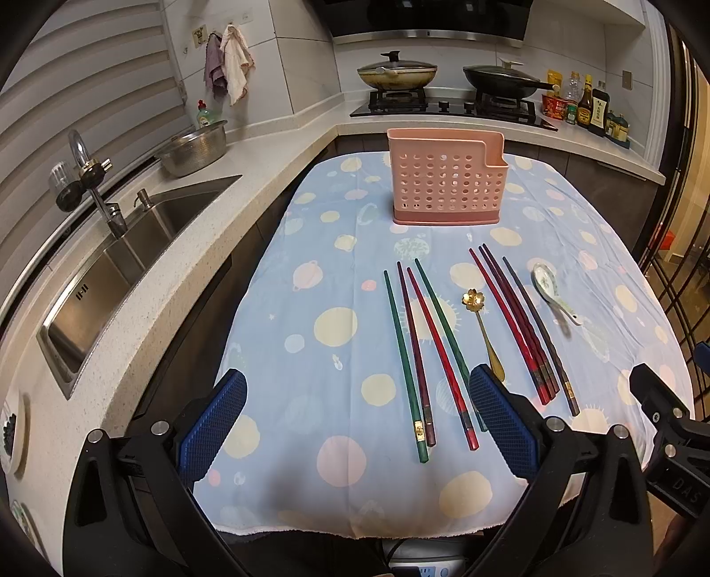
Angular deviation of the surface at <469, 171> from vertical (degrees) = 1
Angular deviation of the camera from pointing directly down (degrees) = 43
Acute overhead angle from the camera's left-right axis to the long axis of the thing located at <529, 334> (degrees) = 86
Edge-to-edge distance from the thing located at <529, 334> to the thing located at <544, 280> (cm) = 4
